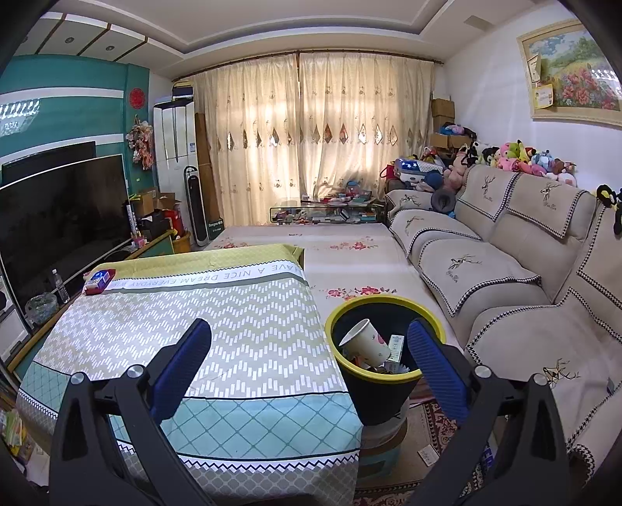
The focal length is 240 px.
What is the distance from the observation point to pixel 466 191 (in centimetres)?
169.9

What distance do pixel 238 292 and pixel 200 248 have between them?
7.526 ft

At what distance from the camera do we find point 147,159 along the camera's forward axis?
202.5cm

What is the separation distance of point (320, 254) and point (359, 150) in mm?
1544

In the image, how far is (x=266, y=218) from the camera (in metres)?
3.018

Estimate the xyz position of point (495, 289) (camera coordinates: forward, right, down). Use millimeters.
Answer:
(776, 792, 145)

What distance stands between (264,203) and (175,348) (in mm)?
3005

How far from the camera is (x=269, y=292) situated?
18.00 inches

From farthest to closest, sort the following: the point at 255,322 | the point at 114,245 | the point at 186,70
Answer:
1. the point at 186,70
2. the point at 114,245
3. the point at 255,322

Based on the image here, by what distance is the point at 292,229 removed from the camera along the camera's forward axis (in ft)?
8.123

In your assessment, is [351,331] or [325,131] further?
[325,131]

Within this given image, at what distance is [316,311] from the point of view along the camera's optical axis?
425 mm

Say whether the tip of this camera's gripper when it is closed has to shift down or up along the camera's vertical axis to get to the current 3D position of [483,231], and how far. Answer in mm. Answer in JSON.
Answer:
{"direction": "up", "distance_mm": 204}

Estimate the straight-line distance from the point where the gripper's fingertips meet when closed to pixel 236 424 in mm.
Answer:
193

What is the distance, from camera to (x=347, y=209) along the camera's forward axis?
8.573 feet

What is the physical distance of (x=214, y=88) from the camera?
2329 mm

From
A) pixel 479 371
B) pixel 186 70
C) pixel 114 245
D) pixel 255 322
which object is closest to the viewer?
pixel 479 371

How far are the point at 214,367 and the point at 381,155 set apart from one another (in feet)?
9.370

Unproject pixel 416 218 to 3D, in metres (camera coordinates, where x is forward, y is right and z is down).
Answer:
(1.662, 0.808, -0.275)

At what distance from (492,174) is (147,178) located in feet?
11.146

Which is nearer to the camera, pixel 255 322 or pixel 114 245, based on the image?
pixel 255 322

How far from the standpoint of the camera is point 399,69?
2.071 metres

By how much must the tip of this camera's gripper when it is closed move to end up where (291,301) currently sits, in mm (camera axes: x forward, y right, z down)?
(301, -33, 49)

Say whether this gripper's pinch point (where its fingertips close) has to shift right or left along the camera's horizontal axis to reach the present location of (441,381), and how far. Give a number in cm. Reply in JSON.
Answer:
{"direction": "right", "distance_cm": 4.9}

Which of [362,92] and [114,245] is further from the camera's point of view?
[362,92]

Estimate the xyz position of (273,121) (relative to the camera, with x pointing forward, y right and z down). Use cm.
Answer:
(256.5, -42.5, -161.3)

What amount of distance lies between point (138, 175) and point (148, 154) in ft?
0.835
